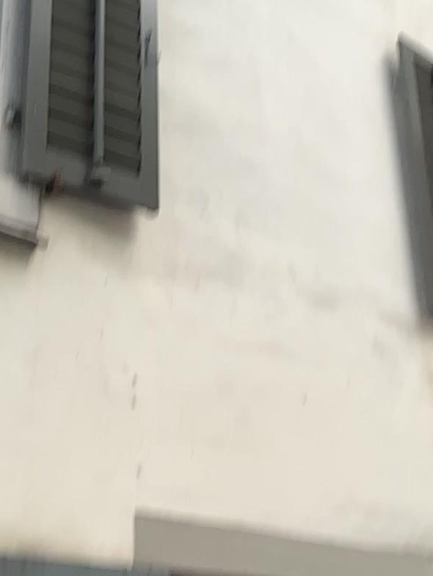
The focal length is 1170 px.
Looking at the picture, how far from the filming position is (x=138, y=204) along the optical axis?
401 cm

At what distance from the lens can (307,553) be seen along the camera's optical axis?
4227 mm

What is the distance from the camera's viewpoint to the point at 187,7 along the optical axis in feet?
14.9

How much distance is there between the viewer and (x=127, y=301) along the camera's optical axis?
12.8 ft

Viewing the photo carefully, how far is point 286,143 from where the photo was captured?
4807 mm

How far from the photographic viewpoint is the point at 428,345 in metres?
5.08

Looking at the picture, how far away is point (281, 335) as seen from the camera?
4419 millimetres

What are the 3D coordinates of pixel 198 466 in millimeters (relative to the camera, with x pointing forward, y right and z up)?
(3936, -60, -580)

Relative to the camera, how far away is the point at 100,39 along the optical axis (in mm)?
4057

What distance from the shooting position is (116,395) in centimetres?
376
